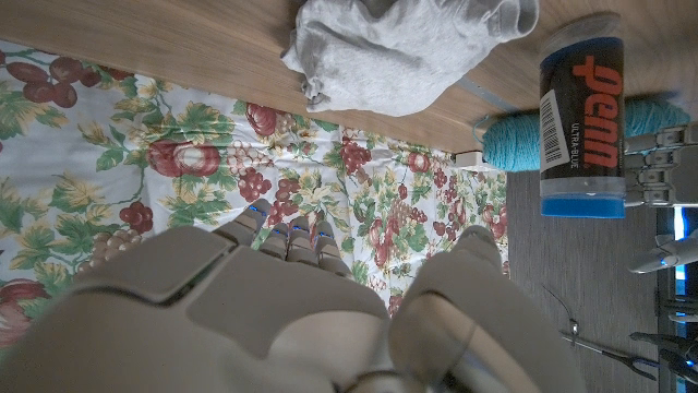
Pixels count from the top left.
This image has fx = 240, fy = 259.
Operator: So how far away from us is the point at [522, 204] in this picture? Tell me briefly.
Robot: Somewhere near 1.751 m.
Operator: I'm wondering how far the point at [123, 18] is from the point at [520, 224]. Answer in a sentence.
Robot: I'd say 2.158 m.
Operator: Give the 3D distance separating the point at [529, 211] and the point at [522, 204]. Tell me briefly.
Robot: Best guess: 0.058 m.
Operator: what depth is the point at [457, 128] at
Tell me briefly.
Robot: Estimated at 0.568 m.
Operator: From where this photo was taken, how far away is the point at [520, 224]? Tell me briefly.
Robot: Looks like 1.756 m.
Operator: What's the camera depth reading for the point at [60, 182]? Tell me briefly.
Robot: Maybe 0.324 m.
